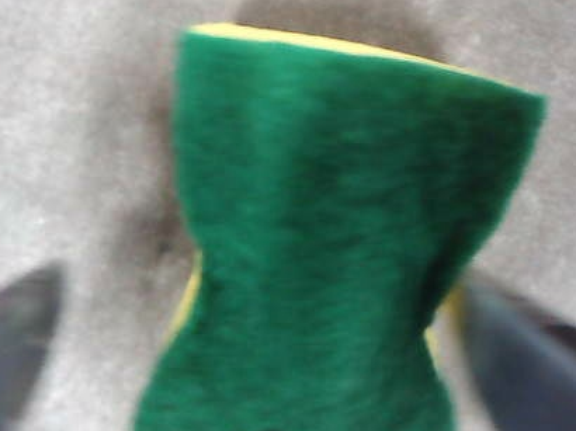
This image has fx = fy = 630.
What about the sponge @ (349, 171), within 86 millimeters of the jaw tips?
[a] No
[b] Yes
[b]
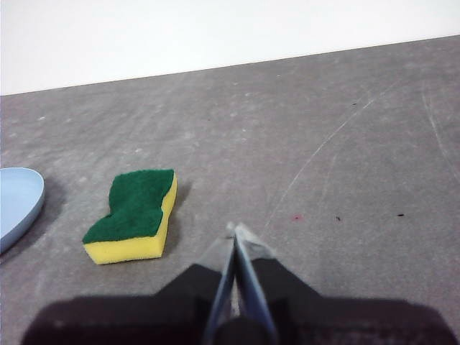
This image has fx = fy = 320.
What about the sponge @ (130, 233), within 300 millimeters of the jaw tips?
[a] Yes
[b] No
[a]
